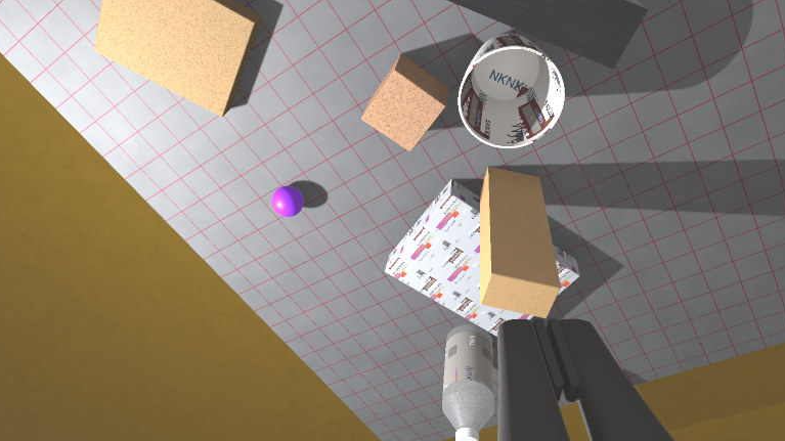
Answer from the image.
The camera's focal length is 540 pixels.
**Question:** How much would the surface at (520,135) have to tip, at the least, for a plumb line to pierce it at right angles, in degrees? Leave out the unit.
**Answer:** 84

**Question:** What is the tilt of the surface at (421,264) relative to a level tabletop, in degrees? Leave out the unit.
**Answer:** 0

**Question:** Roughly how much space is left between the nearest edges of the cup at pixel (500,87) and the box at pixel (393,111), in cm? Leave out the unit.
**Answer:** 2.1

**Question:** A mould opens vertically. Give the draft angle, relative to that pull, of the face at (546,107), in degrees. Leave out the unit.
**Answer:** 7

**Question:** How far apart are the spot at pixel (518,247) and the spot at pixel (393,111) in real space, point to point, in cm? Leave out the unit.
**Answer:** 19.3

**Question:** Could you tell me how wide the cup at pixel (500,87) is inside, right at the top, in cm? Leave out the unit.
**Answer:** 9.4

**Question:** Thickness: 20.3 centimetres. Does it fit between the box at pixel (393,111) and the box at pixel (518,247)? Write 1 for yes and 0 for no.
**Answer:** 0

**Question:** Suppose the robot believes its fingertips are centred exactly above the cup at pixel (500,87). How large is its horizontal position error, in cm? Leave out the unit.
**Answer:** 11.0

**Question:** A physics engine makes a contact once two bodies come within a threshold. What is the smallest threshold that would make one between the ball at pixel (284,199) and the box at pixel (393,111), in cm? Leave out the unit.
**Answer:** 14.9

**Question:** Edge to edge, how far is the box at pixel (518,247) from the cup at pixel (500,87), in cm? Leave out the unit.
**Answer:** 7.0

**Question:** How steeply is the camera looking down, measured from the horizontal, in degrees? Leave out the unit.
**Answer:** 57

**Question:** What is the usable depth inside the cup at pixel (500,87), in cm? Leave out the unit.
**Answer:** 9.4

